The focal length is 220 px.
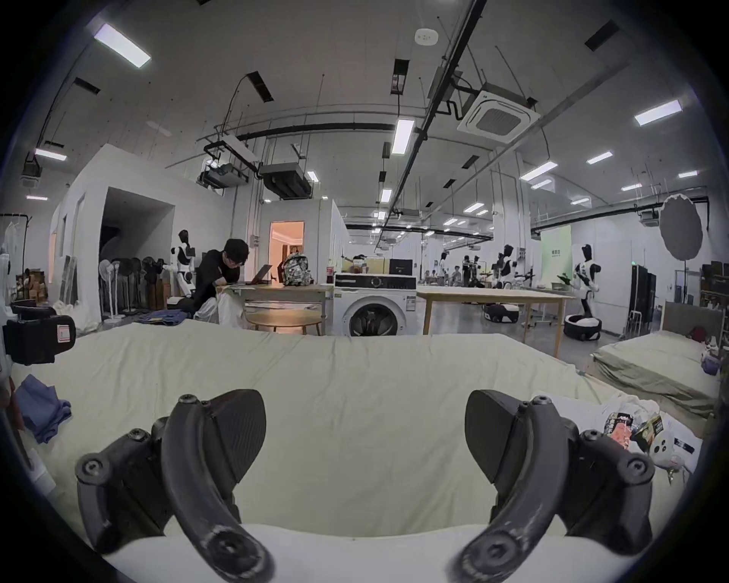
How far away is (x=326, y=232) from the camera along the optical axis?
21.278 ft

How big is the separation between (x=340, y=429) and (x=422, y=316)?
52.29 inches

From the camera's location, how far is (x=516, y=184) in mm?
5389

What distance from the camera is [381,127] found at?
3436 millimetres

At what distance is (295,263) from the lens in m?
1.753

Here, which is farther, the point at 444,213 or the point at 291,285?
the point at 444,213

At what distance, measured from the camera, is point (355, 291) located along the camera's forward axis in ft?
4.967

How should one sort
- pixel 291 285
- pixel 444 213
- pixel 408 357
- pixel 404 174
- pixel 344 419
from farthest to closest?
pixel 444 213
pixel 404 174
pixel 291 285
pixel 408 357
pixel 344 419

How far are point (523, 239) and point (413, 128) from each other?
491.5 centimetres

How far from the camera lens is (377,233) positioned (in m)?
8.264

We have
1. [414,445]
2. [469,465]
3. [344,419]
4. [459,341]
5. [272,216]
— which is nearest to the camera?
[469,465]

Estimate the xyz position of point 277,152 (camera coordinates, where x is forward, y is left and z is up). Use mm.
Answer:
(6115, 3024, 4842)

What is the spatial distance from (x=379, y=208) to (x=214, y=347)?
27.708 feet

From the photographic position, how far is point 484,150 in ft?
18.319

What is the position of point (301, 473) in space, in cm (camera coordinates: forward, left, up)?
(24.8, 9.7, -28.2)

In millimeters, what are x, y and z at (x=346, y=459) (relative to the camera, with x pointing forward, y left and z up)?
(287, 29, -279)

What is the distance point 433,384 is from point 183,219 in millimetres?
5989

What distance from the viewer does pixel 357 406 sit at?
1.466ft

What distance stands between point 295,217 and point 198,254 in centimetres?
320.2

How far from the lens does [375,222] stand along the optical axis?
27.511ft

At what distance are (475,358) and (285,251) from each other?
24.357 ft

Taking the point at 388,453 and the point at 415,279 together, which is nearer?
the point at 388,453

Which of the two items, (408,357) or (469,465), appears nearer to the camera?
(469,465)
